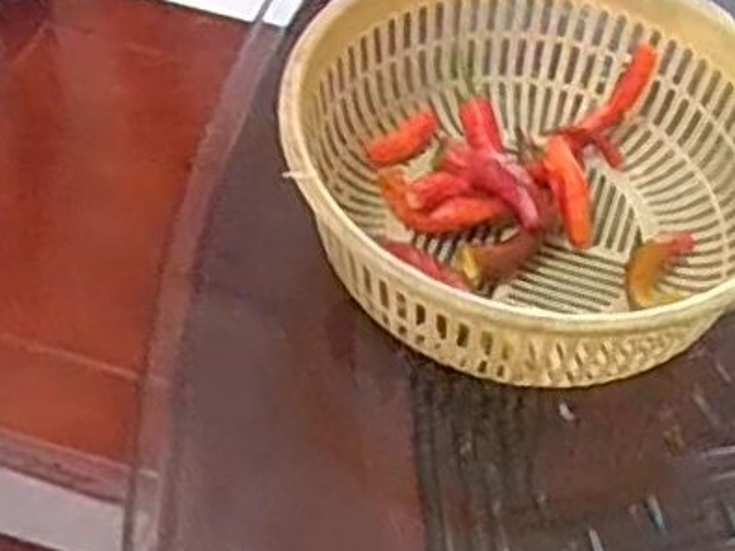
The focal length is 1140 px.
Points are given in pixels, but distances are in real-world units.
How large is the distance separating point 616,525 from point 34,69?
801 millimetres

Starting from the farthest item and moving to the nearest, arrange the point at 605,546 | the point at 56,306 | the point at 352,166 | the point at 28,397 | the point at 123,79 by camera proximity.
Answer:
1. the point at 123,79
2. the point at 56,306
3. the point at 28,397
4. the point at 352,166
5. the point at 605,546

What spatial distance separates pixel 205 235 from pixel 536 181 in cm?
13.6

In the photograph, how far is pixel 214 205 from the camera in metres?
0.474

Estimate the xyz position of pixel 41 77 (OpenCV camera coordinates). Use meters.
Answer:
(-0.294, -0.179, 1.045)

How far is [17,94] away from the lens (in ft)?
3.402

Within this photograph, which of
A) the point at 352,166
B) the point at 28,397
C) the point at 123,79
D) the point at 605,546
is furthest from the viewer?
the point at 123,79

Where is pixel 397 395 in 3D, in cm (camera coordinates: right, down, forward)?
(1.1, 4.5, 43.0)

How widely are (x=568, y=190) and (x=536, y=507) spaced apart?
0.131 meters

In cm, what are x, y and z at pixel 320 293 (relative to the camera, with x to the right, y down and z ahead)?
(-1.8, 0.7, 45.1)

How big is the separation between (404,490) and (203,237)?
0.135 metres

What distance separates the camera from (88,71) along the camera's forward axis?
3.440 ft

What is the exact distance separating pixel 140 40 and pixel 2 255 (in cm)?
23.9

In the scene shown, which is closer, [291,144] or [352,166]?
[291,144]

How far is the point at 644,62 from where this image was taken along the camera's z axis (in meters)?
0.486

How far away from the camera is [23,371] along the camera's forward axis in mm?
806

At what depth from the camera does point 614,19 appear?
0.490m

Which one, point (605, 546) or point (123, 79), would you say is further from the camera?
point (123, 79)

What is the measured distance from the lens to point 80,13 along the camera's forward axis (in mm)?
1067

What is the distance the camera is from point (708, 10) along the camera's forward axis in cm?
47.1

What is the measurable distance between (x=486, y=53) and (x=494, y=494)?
206 millimetres

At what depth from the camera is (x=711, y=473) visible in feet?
1.359

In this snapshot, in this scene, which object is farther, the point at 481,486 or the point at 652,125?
the point at 652,125
